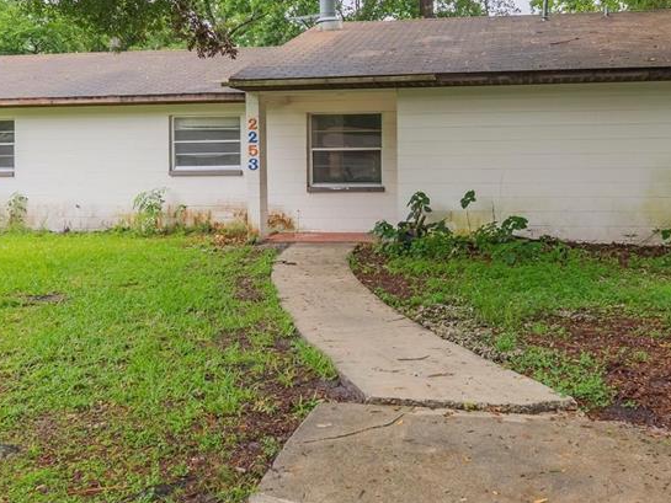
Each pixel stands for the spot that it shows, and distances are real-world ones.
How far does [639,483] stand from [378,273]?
183 inches

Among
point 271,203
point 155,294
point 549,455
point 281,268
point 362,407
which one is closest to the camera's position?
point 549,455

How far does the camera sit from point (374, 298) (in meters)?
6.03

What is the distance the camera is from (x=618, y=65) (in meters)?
7.50

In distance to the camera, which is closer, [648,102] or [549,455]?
[549,455]

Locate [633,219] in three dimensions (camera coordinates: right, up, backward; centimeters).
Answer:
(403, 44, -813)

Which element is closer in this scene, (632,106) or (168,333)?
(168,333)

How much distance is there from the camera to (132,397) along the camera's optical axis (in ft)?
12.6

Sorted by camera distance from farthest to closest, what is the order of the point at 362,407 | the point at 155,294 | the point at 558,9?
the point at 558,9
the point at 155,294
the point at 362,407

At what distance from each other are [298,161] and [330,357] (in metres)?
6.37

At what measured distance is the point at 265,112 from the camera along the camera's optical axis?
967 cm

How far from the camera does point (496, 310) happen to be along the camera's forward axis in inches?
210

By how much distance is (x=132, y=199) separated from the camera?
1139 centimetres

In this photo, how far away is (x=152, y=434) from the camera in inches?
131

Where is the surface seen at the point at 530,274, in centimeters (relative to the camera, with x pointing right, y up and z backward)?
(207, -23, -654)

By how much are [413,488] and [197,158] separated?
9259mm

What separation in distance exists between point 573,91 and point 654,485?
6513mm

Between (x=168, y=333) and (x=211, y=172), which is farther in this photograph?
(x=211, y=172)

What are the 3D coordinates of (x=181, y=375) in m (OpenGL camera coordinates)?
(-0.95, -0.76, -4.14)

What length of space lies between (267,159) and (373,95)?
2.07 m

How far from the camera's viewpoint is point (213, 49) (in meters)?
7.41

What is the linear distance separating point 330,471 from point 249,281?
427 cm

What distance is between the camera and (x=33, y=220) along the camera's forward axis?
11.8 m
